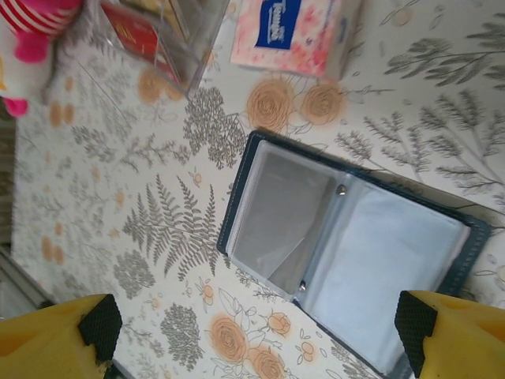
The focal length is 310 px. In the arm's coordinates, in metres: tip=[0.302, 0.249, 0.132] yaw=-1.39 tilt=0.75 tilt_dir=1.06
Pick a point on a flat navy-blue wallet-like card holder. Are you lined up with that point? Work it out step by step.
Flat navy-blue wallet-like card holder: pixel (347, 245)
Going straight down, the gripper lands at: (363, 249)
Gap right in the picture ≈ -0.010 m
Gap up in the picture ≈ 0.002 m
Picture right, in the arm's axes = (cos(yaw), sin(yaw)) = (cos(-1.39), sin(-1.39)) = (0.180, -0.984)
Picture up, in the arm's axes = (-sin(yaw), cos(yaw)) = (0.984, 0.180)
Move = gap right × picture right + gap up × picture up = -0.010 × (0.180, -0.984) + 0.002 × (0.984, 0.180) = (0.000, 0.010) m
Target = tip + move = (0.302, 0.249) + (0.000, 0.010) = (0.302, 0.259) m
Length of the move = √(0.000² + 0.010²) = 0.010 m
Lined up (within 0.02 m)? 0.010 < 0.02, so yes
